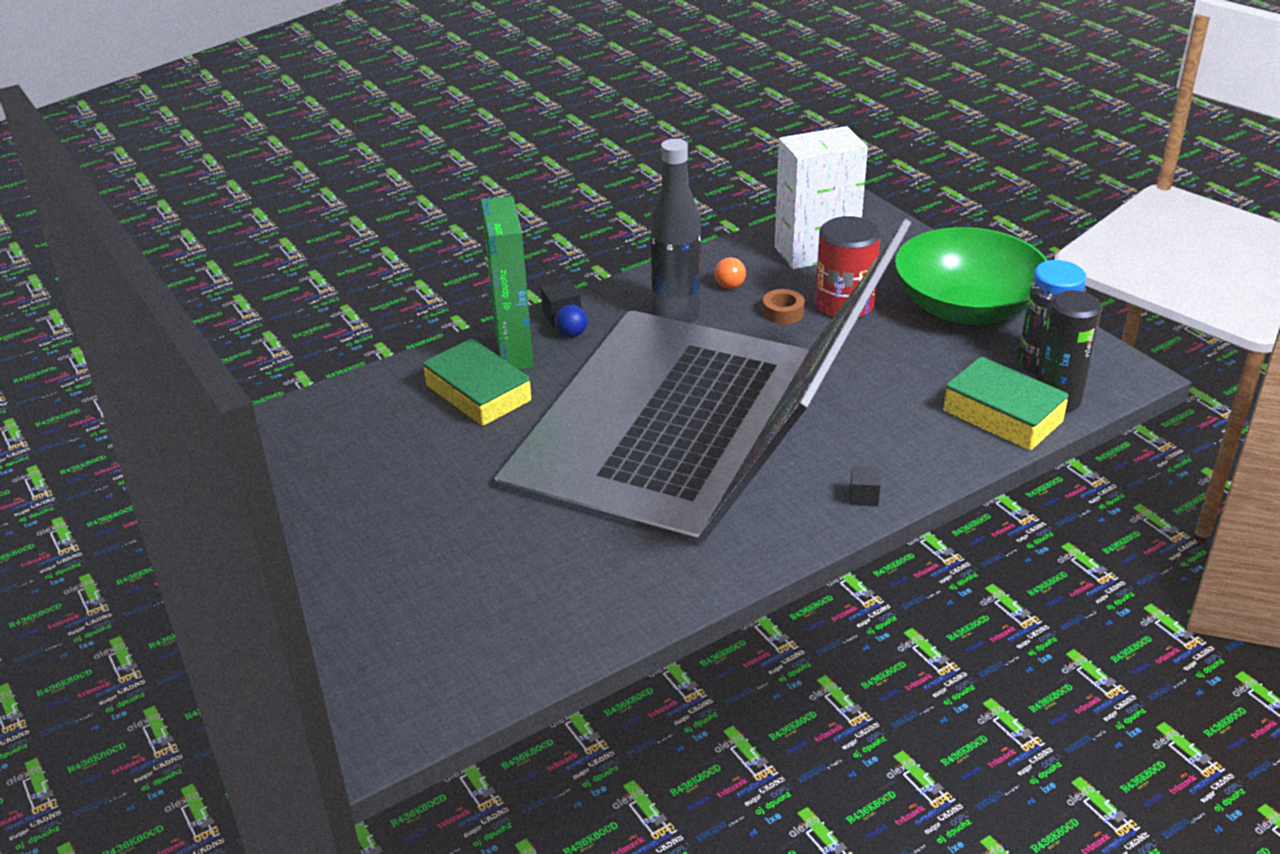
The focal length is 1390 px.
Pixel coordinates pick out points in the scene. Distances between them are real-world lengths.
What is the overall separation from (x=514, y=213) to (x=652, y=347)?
0.233m

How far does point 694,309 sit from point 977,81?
295.0 centimetres

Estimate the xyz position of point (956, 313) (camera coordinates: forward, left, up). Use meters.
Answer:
(1.660, -0.377, 0.135)

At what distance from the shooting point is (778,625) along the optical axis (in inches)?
99.27

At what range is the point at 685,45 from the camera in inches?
182.01

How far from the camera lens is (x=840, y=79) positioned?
438.1 centimetres

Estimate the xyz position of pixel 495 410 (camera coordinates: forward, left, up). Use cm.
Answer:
(157.6, 16.4, 1.9)

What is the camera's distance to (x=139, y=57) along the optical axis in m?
4.532

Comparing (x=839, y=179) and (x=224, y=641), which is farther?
(x=839, y=179)

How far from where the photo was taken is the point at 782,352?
1656 millimetres

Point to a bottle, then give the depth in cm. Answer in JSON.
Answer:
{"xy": [675, 240], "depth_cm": 165.3}

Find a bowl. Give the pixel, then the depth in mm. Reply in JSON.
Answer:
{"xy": [968, 274], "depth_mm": 1788}

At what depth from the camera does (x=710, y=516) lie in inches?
56.11

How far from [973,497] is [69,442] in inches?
86.54

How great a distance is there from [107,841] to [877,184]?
2.580m

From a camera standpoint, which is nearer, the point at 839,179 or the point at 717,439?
the point at 717,439

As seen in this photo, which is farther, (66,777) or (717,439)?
(66,777)

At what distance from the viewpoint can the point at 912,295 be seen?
1695 mm

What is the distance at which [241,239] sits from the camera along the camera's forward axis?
3674 mm
